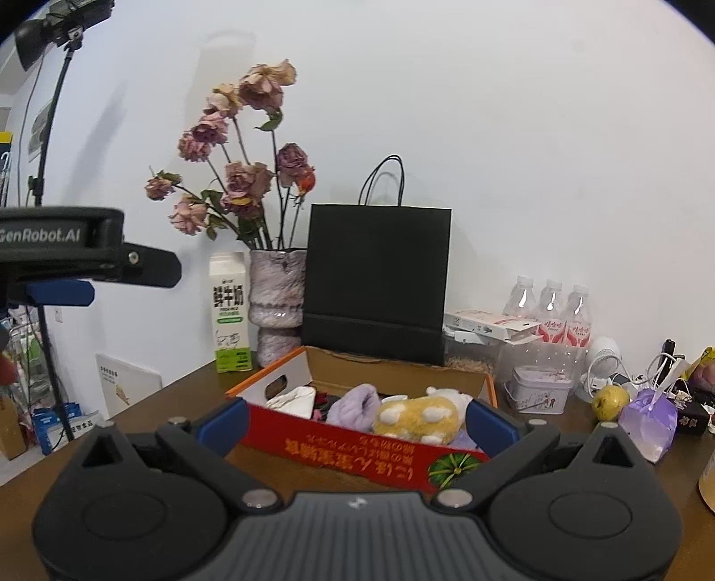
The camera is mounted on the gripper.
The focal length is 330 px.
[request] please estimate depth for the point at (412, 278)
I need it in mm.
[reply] Depth: 543 millimeters.
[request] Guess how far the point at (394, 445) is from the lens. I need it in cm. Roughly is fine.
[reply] About 33 centimeters from the camera.
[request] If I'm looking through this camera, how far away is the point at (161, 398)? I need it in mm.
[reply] Around 498 millimeters.
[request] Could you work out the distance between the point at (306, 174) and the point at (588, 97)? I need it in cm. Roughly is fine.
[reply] ~63 centimeters
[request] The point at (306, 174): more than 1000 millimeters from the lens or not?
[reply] No.
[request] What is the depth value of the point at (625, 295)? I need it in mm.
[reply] Estimated at 537 millimeters.
